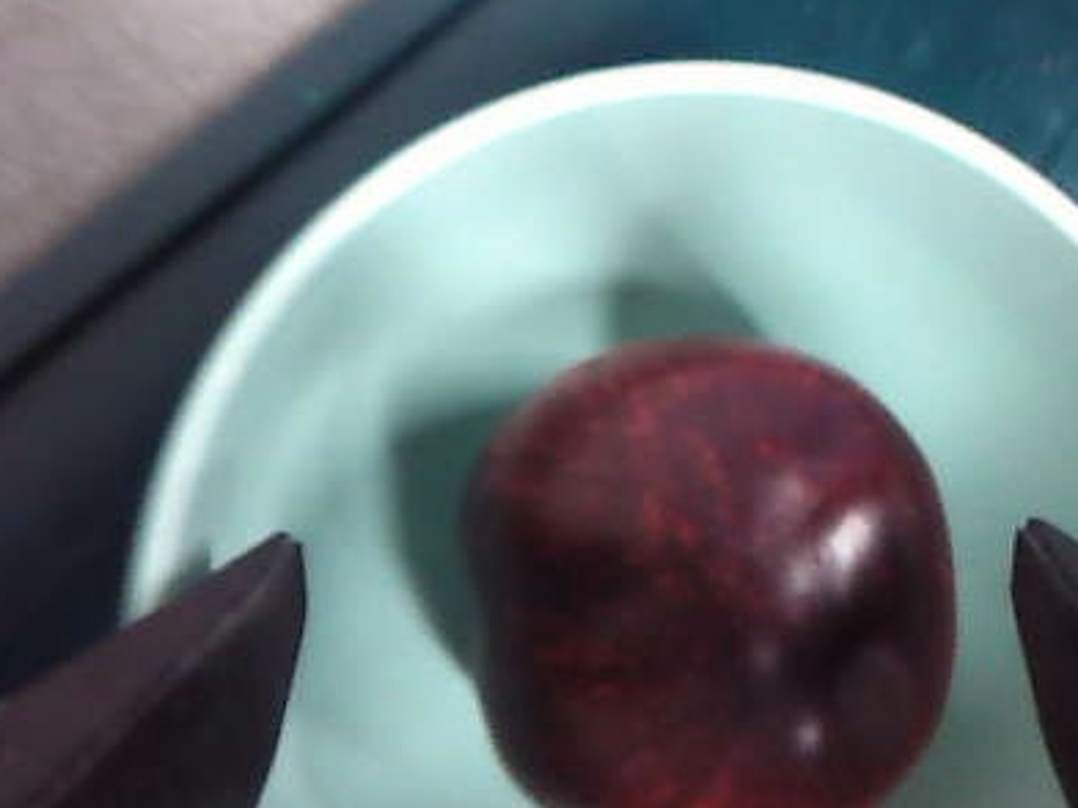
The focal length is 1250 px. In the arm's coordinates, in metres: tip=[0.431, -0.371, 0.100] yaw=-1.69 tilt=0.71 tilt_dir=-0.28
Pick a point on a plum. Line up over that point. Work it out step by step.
Plum: at (716, 600)
Where the gripper would land: (674, 562)
Error right in the picture: about 0.003 m
Error up in the picture: about -0.004 m
Picture right, in the arm's axes = (cos(yaw), sin(yaw)) = (cos(-1.69), sin(-1.69)) = (-0.119, -0.993)
Picture up, in the arm's axes = (-sin(yaw), cos(yaw)) = (0.993, -0.119)
Move = error right * picture right + error up * picture up = 0.003 * (-0.119, -0.993) + (-0.004) * (0.993, -0.119) = (-0.004, -0.003) m
Goal = tip + move = (0.431, -0.371) + (-0.004, -0.003) = (0.427, -0.374) m
Length of the move = sqrt((-0.004)^2 + (-0.003)^2) = 0.005 m
Lined up already (within 0.02 m)? 0.005 < 0.02, so yes
